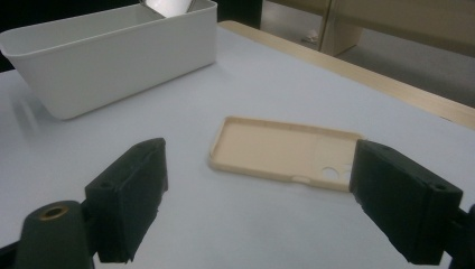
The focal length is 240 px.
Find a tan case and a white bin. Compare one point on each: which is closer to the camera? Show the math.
Tan case: at (280, 149), depth ~ 27.6 cm
White bin: at (113, 57), depth ~ 30.8 cm
Compare the depths: 27.6 < 30.8
Answer: tan case
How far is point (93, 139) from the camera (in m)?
0.292
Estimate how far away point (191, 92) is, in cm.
36.4
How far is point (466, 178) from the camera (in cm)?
24.4
